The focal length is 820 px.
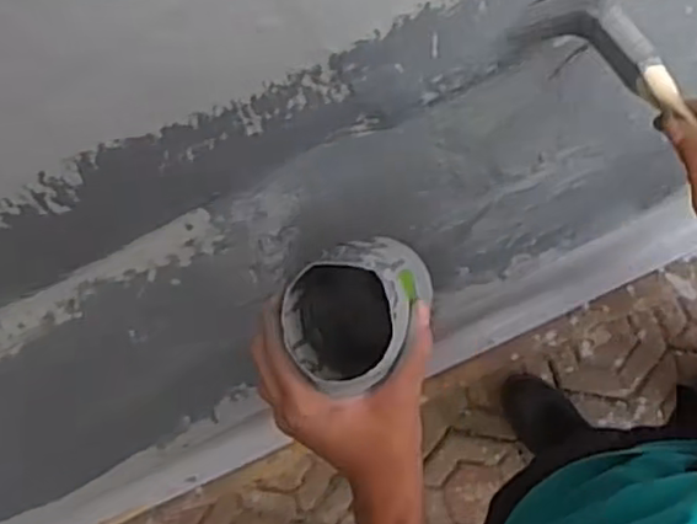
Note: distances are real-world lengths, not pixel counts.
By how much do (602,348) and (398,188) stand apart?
928 millimetres

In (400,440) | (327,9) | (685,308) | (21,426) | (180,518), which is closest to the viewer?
(327,9)

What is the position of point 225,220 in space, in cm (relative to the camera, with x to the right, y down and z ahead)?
(-9.0, -3.1, 61.9)

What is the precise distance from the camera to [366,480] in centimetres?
48.5

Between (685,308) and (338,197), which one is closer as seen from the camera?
(338,197)

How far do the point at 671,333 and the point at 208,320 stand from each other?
101.6 cm

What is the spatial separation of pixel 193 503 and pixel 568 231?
1184mm

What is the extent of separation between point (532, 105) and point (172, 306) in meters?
0.310

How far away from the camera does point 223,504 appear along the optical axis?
1.595 meters

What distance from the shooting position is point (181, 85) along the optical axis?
40.5 centimetres

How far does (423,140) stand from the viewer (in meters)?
0.593

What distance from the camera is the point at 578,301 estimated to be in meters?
1.414

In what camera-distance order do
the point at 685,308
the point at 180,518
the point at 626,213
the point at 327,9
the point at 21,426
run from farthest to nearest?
1. the point at 180,518
2. the point at 685,308
3. the point at 21,426
4. the point at 626,213
5. the point at 327,9

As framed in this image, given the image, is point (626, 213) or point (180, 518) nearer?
point (626, 213)

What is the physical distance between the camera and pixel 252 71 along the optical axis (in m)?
0.425

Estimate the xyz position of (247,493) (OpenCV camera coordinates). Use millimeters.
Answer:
(-189, 439, 1571)

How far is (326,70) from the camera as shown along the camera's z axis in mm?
456

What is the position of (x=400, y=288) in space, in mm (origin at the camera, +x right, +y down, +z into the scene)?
(29, 15, 462)

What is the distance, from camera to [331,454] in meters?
0.488

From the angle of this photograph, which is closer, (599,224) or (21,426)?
(599,224)

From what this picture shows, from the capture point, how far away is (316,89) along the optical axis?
0.477m

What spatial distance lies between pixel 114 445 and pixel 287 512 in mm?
914

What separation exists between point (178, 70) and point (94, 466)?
392 millimetres
